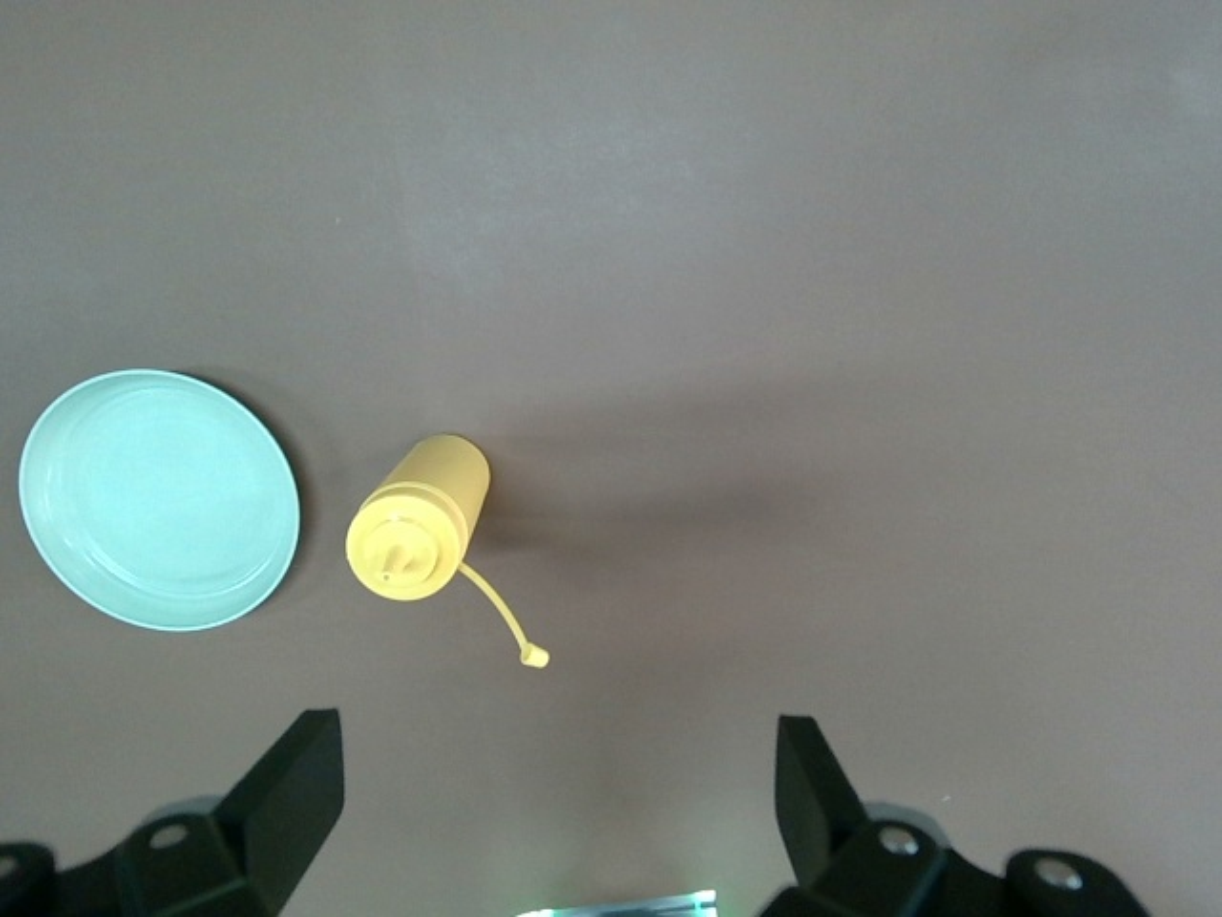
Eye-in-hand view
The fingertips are 40.3 centimeters off the table.
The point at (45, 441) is 2.1 centimeters above the table.
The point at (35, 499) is 2.3 centimeters above the table.
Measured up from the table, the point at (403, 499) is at 16.3 centimeters.
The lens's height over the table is 54.7 centimeters.
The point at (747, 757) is 0.0 centimeters above the table.
